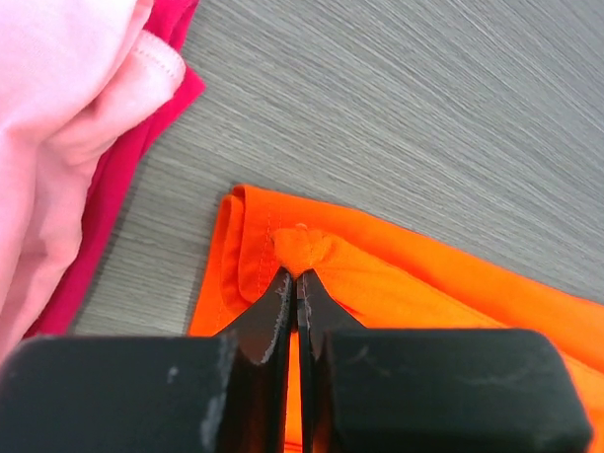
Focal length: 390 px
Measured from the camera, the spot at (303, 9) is 22cm away.
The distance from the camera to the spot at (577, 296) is 33cm.
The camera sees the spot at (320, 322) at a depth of 9cm.
